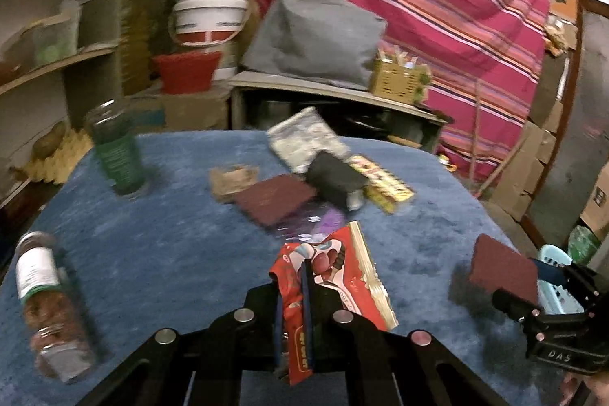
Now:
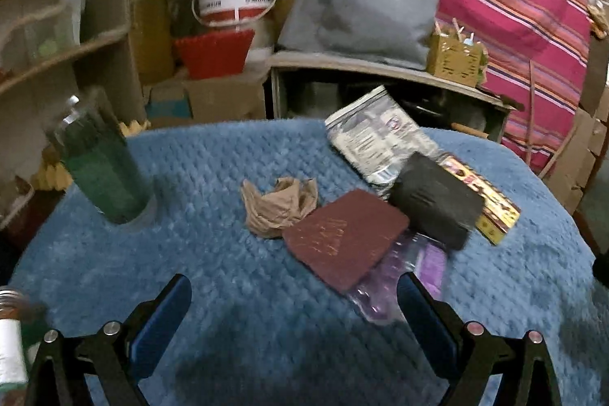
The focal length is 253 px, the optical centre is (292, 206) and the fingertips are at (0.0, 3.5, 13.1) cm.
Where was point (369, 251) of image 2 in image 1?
[287, 204]
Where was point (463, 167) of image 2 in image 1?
[370, 163]
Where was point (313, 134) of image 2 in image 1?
[259, 141]
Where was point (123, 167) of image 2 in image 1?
[134, 154]
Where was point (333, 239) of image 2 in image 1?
[265, 197]
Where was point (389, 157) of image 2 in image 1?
[310, 156]
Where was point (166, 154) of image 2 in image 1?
[155, 151]
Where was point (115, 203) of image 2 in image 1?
[125, 179]
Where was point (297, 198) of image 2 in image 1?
[245, 175]
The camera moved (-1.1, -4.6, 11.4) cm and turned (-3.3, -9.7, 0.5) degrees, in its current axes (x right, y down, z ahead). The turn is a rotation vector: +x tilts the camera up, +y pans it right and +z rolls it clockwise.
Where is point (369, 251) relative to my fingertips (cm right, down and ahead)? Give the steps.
Same point in image 1: (287, 204)
Lens distortion: small
With the camera's turn undone = (287, 204) rotated by (3.3, 9.7, -0.5) degrees = (330, 189)
Disparity in y = 189 - 251 = -62 px
Pixels from centre = 189 - 206 = -17 px
Depth = (focal length * move down - pixels from centre * move ahead) / disparity = (253 * (-4.6) - (-17) * 11.4) / (-62) = (-1163.8 - (-193.8)) / (-62) = -970 / (-62) = 15.6 cm
Right of the camera ≈ 5.0 cm
Down from the camera ≈ 2.9 cm
From the fingertips = (right, down, depth) - fingertips = (5.0, 2.9, 15.6) - (0.0, 3.5, 13.1) = (5.0, -0.6, 2.5) cm
If I closed now, would that point be between the fingertips? no
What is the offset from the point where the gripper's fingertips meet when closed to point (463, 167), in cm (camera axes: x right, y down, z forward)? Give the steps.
Same point in image 1: (370, 163)
Lens distortion: too large to triangulate
Depth by eye ≈ 23.9 cm
Right of the camera ≈ 19.6 cm
Down from the camera ≈ -4.4 cm
From the fingertips = (right, down, depth) - fingertips = (19.6, -4.4, 23.9) - (0.0, 3.5, 13.1) = (19.6, -7.9, 10.8) cm
If I closed now, would that point be between the fingertips? no
